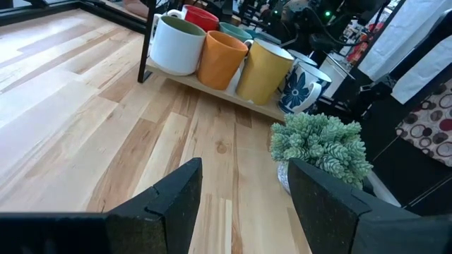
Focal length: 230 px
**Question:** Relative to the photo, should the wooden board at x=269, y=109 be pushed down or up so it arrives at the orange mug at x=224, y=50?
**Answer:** up

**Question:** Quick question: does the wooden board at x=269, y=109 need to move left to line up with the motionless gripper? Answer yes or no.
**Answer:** yes

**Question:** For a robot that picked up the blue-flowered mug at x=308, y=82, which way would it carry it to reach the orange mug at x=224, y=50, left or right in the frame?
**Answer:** left

